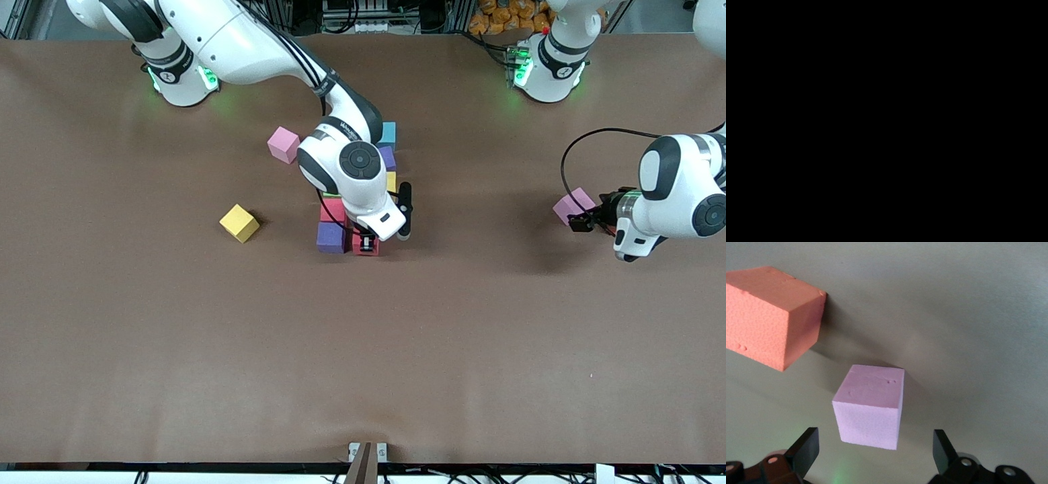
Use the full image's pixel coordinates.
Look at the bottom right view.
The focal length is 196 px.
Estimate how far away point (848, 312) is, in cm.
19.3
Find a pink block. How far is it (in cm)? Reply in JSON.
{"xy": [872, 406], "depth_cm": 17.1}
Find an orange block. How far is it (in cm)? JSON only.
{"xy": [774, 315], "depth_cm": 13.9}
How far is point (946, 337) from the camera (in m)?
0.190
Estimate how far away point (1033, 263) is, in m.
0.146
